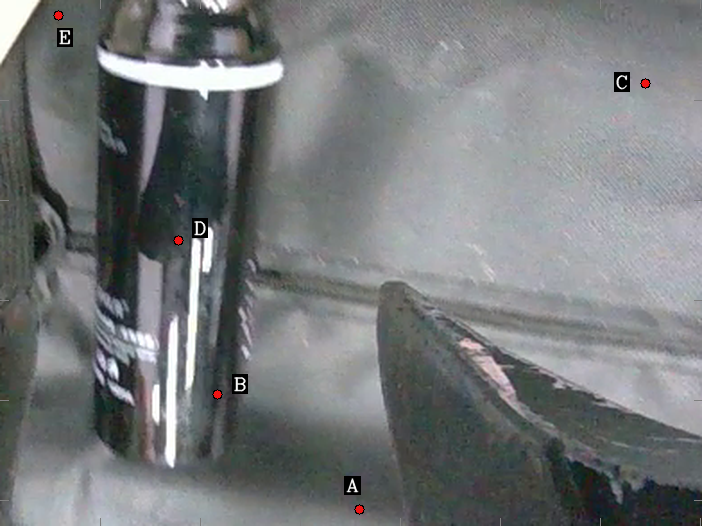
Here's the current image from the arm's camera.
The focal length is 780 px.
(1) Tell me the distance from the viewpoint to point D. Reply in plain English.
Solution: The camera sees point D at a depth of 156 millimetres.
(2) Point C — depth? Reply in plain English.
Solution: Point C lies at roughly 197 millimetres from the camera.
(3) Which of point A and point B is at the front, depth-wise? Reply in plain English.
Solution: Point A and point B differ in depth, and the closer of them is point B.
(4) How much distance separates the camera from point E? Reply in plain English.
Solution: Point E lies at roughly 167 millimetres from the camera.
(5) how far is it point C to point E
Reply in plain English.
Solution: Between point C and point E, the distance is 140 millimetres.
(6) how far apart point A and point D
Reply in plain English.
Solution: The real-world distance between point A and point D is approximately 93 millimetres.
